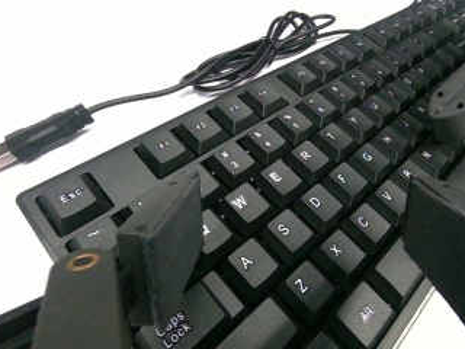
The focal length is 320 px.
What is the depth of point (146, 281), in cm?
6.4
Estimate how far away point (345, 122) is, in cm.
15.9
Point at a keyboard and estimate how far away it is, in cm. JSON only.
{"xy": [307, 146], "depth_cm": 14.4}
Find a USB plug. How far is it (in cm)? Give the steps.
Pixel: (25, 143)
Endpoints: (29, 127), (41, 152)
Apparent span = √((41 - 29)² + (152 - 127)²) = 28 px
Actual span ≈ 1.2 cm
Distance from the camera = focal length · actual span / apparent span = 320 · 1.2 / 28 = 13.7 cm
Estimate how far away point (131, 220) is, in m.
0.067
